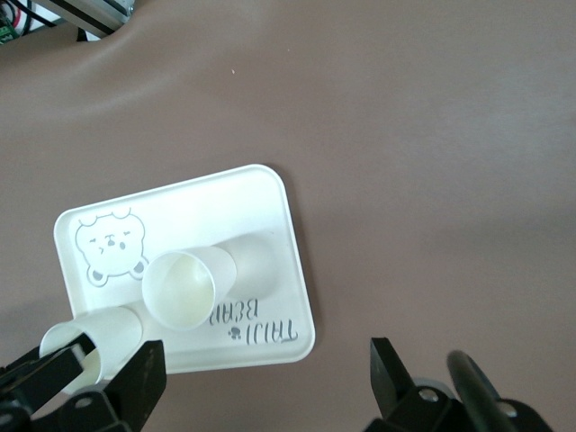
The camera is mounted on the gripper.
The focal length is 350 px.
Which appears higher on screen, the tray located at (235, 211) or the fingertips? the tray located at (235, 211)
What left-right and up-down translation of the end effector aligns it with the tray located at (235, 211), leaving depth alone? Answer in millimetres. 49mm to the left, 40mm up
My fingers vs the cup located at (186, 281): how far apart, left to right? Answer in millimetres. 107mm to the left
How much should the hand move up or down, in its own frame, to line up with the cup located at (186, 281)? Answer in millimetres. 42mm down
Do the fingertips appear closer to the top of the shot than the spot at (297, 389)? yes
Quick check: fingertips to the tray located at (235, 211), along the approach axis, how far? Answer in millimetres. 235mm
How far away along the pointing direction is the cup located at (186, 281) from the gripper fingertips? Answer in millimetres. 237mm
